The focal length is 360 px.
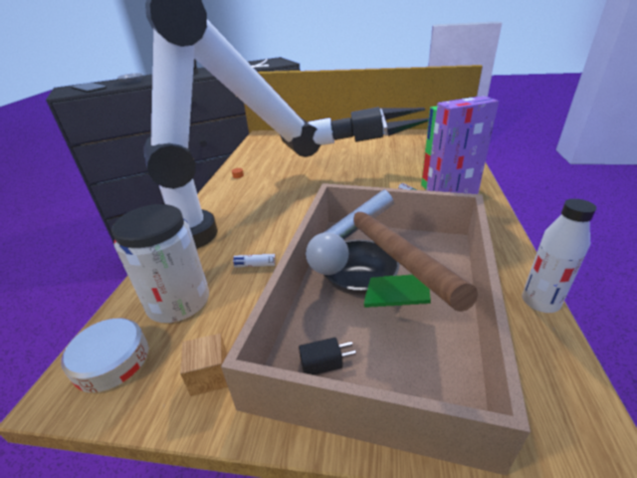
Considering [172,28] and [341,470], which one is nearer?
[341,470]

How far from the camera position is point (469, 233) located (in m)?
0.589

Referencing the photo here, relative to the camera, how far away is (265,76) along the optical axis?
3.365 feet

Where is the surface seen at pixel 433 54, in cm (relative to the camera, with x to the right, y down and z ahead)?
(69.0, -110.9, 217.0)

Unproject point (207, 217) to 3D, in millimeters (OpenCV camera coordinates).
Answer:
(-196, -38, 638)

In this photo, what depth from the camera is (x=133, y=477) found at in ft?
3.057

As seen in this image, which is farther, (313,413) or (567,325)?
(567,325)

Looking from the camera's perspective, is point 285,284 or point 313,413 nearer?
point 313,413

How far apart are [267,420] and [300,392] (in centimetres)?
7.2

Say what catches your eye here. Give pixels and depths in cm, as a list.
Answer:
- box (461, 144): 60.5 cm
- bottle (559, 257): 41.7 cm
- ball (326, 253): 45.7 cm
- plug (322, 356): 39.2 cm

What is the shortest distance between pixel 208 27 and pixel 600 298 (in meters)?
1.556

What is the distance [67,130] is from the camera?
1225 millimetres

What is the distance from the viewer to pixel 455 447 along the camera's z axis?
0.312 m

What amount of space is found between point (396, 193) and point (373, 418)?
371 mm

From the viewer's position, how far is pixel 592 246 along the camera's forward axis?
1595mm

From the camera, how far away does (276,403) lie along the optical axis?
0.349 metres

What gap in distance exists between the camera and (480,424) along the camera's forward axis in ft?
0.932

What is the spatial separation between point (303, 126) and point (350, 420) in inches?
22.42
